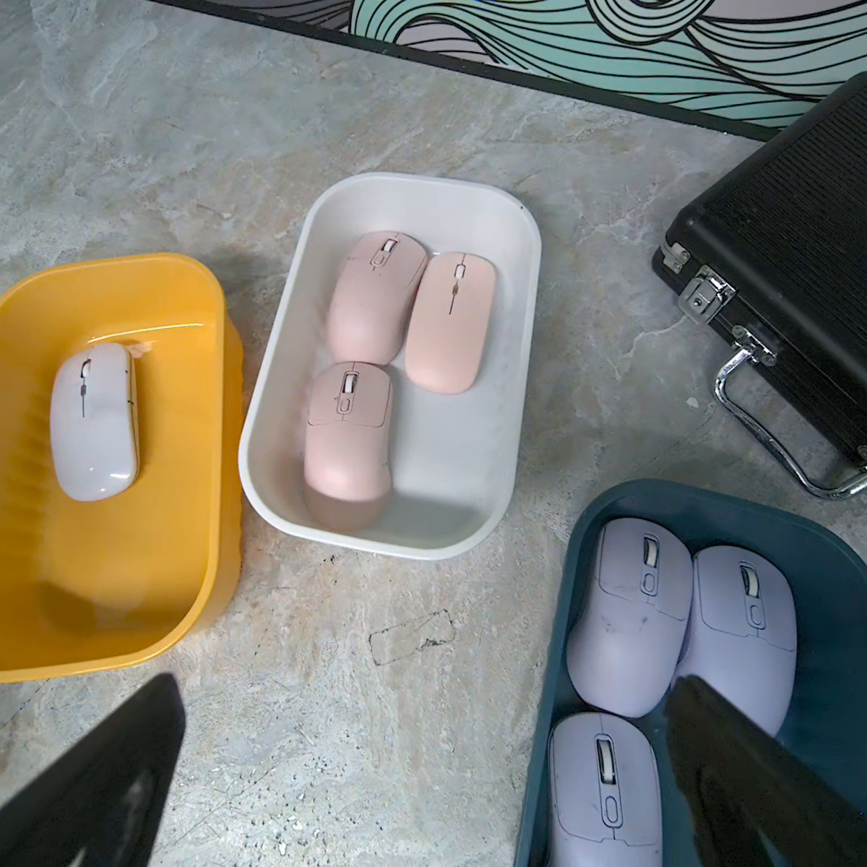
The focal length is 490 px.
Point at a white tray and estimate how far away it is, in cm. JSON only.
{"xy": [456, 435], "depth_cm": 36.0}
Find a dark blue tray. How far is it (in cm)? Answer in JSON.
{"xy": [837, 732], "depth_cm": 26.1}
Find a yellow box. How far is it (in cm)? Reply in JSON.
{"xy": [66, 588], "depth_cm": 33.3}
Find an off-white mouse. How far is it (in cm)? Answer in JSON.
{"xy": [95, 381], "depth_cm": 36.4}
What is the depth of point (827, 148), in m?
0.353
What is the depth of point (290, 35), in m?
0.494
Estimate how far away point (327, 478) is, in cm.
32.1
